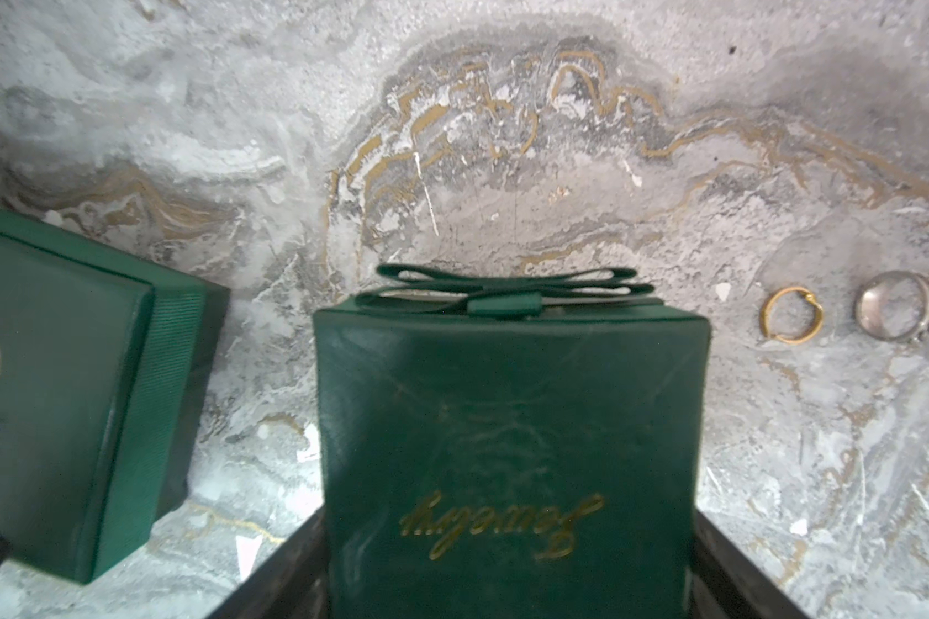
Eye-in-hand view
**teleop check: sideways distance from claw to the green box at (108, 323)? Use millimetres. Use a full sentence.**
Measured sideways from the fingers, the position of the green box at (108, 323) is 108 millimetres left.

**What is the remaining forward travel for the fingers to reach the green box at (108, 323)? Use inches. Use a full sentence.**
Looking down the gripper's axis, the fingertips are behind the green box at (108, 323) by 0.9 inches.

